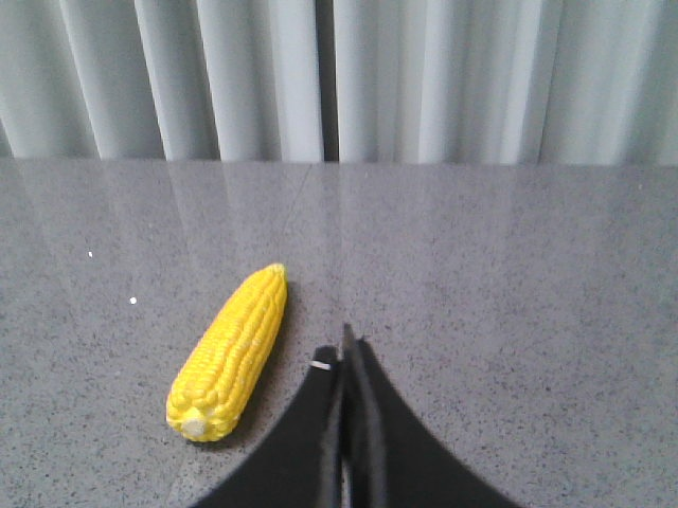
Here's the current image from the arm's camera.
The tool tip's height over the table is 8 inches.
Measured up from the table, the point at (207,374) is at 2 inches.
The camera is 11 inches above the table.
